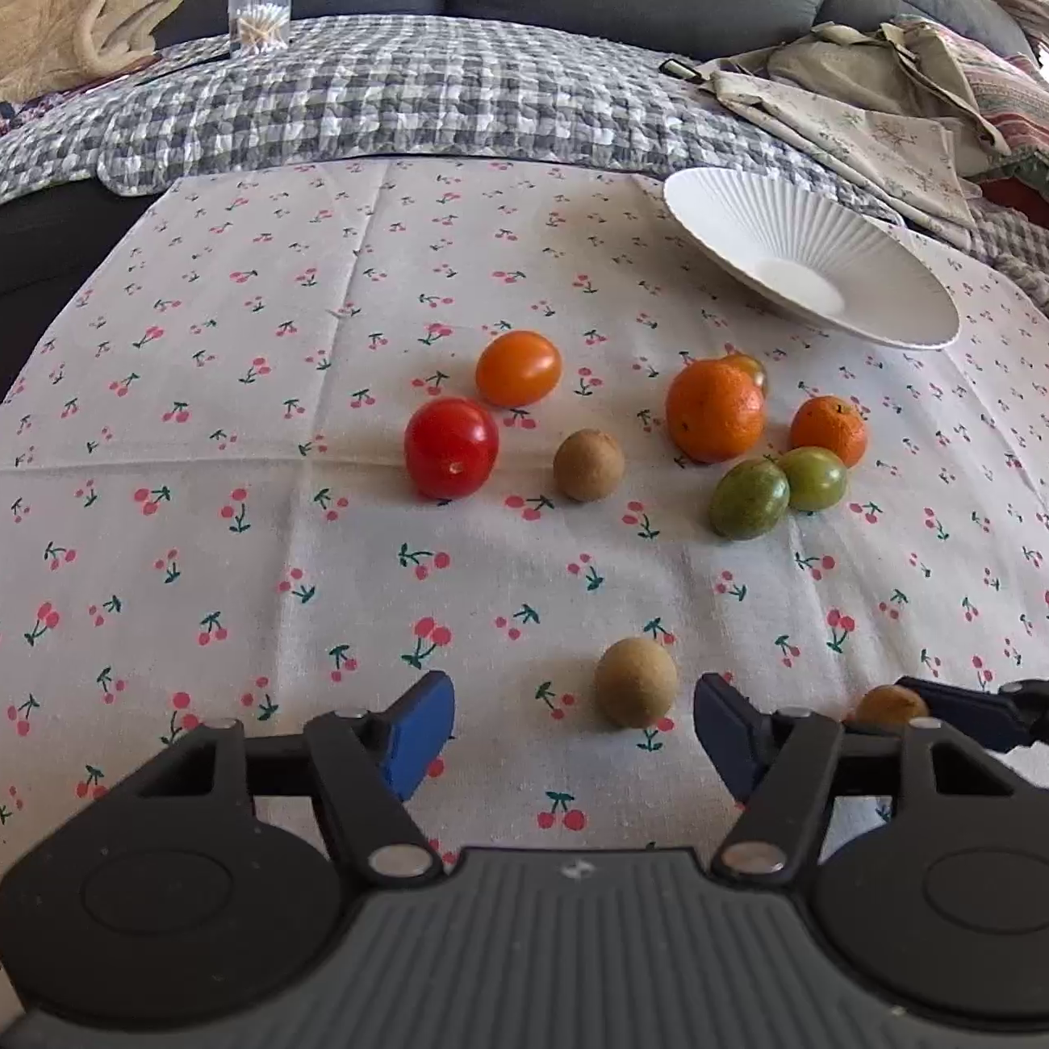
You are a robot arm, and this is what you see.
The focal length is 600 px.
I'm wondering whether the orange tomato at x=517, y=369 is less wide than 8 cm. (yes/no)
Answer:
yes
Width of the small brown round fruit at x=637, y=683 please. Use centimeters. Number only.
Answer:
2.7
What depth would a depth sensor at the camera report for the red tomato at x=451, y=449, in centimeters? Number only.
Answer:
20.2
Kindly provide the distance between the white ribbed plate at x=808, y=253 and the grey checked blanket at x=423, y=89. Use centimeters. Number only.
Answer:
33.1
